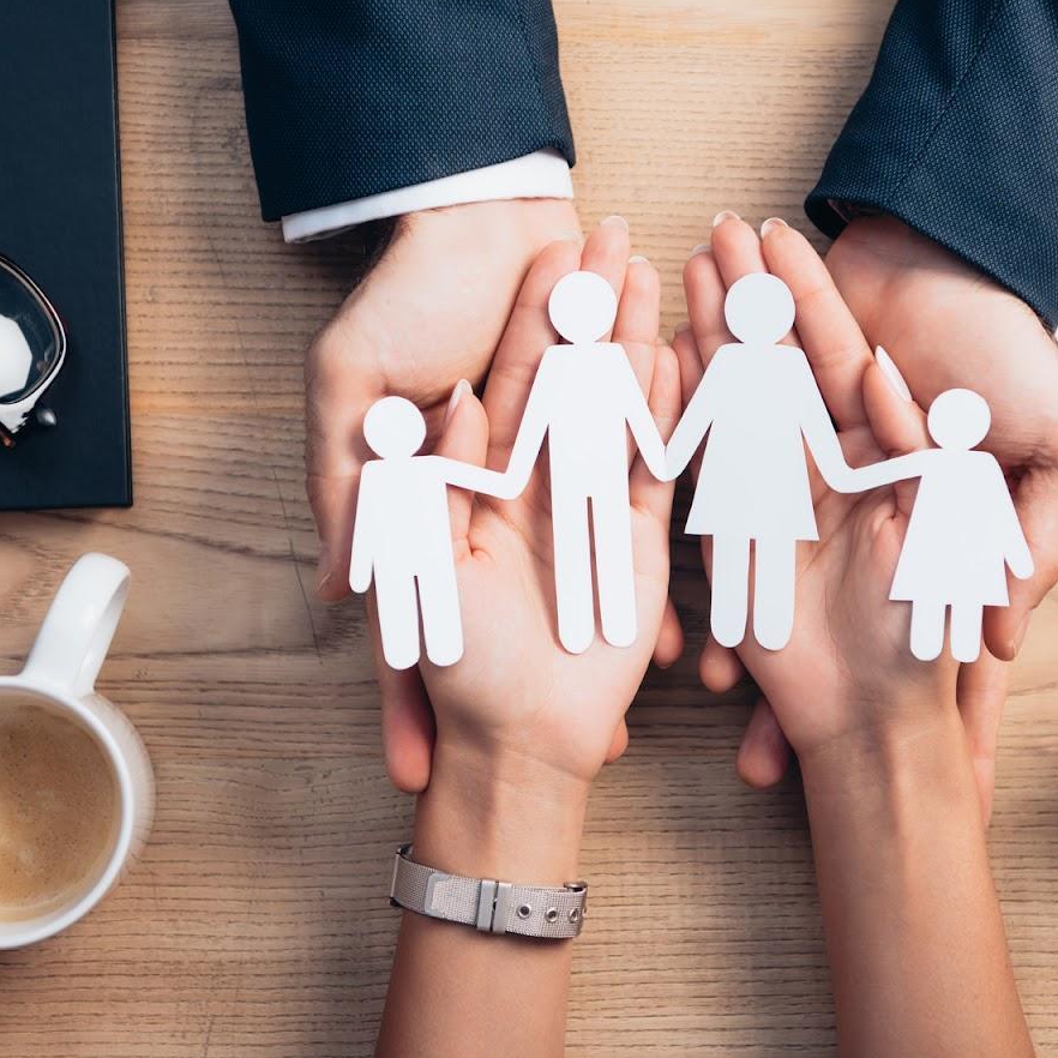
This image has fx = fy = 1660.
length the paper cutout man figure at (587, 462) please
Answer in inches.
4.4
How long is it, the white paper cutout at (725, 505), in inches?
7.7
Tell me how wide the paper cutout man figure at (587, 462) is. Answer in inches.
1.8
